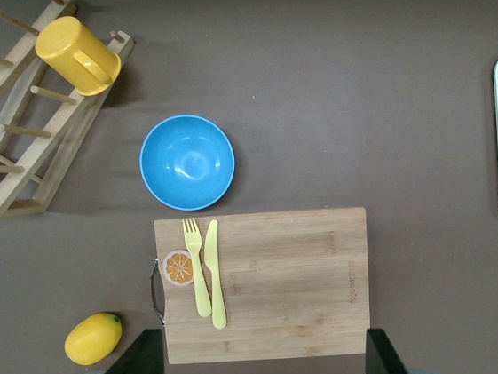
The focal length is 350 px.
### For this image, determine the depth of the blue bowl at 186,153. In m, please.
0.522 m.

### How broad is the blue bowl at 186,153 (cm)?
13.2 cm.

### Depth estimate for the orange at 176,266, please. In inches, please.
21.2 in.

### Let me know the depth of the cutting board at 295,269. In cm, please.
54.0 cm.

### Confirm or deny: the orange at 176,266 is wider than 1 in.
Yes.

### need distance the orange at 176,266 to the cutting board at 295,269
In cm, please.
18.6 cm.

